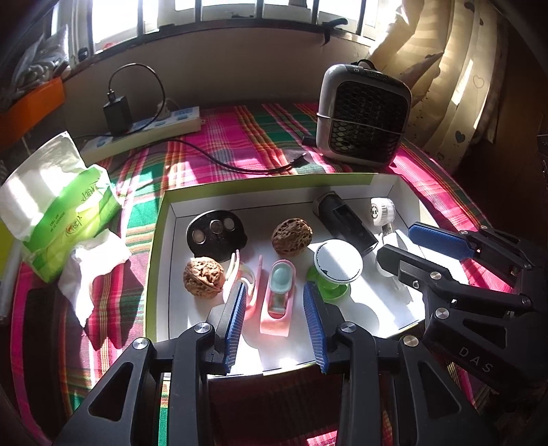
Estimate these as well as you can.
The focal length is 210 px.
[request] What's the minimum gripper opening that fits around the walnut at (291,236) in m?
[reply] About 0.031 m.
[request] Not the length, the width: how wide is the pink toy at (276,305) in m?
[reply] About 0.017 m.
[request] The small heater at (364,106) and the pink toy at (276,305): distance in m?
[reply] About 0.229 m.
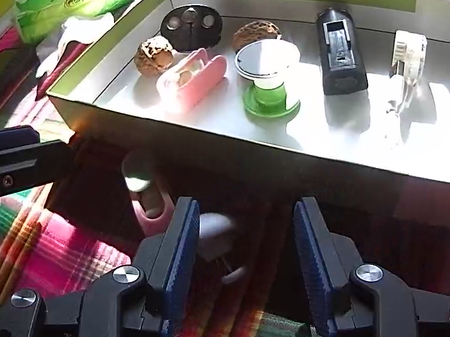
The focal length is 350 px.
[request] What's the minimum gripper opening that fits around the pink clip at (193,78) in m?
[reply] About 0.027 m.
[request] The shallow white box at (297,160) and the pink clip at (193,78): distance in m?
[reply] About 0.095 m.
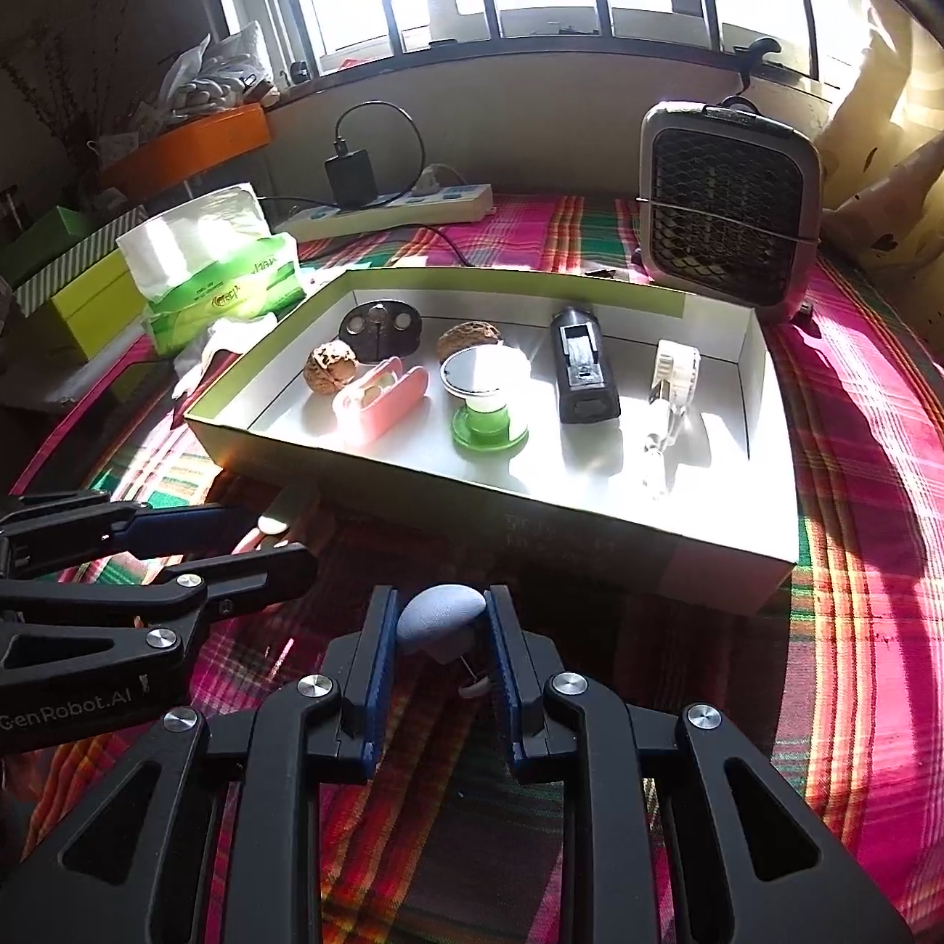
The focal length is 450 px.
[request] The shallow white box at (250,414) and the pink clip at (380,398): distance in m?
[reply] About 0.078 m.
